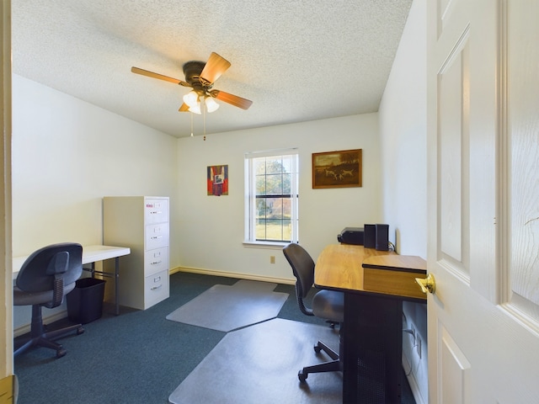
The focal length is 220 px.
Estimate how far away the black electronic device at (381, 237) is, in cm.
197.5
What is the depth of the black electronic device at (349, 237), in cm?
235.8
